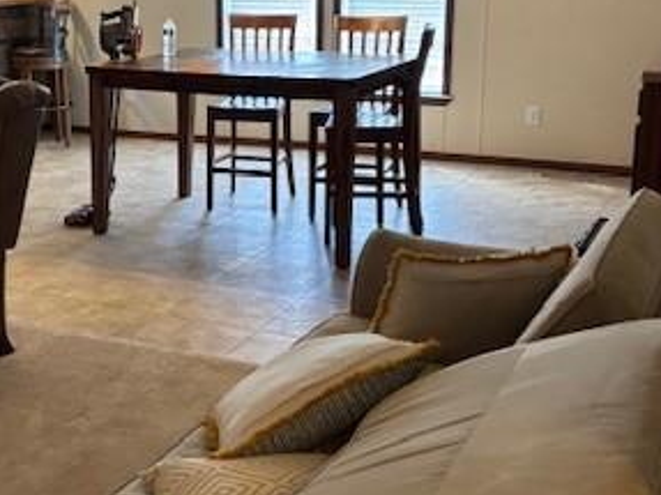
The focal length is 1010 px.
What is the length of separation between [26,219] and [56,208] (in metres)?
0.27

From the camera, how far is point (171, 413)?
3114mm

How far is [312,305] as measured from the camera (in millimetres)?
4154

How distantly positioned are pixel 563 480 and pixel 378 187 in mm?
4131

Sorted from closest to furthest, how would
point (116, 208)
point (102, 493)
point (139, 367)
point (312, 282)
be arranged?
point (102, 493)
point (139, 367)
point (312, 282)
point (116, 208)

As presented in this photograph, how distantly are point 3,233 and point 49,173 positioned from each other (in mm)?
3205

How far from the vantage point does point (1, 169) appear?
10.5ft

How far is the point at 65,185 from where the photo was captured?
608 centimetres

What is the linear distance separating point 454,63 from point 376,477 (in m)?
5.96

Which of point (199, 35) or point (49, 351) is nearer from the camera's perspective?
point (49, 351)

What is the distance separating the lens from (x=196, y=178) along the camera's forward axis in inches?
252

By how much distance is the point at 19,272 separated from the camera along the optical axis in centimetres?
443

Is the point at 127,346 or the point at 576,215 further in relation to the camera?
the point at 576,215

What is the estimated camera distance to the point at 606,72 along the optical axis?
6.51 m

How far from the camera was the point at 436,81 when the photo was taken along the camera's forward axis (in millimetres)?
6953

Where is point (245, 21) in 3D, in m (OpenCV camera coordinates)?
(-0.52, -1.38, 6.10)

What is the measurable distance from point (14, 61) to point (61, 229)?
2.64 m

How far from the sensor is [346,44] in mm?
6320

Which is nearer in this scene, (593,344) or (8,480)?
(593,344)

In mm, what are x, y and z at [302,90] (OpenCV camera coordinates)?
(-126, -688, 4427)

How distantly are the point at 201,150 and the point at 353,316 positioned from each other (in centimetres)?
486

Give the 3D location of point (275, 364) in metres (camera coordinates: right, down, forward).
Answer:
(-0.11, 0.22, 1.89)

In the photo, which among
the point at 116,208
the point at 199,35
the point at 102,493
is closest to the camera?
the point at 102,493
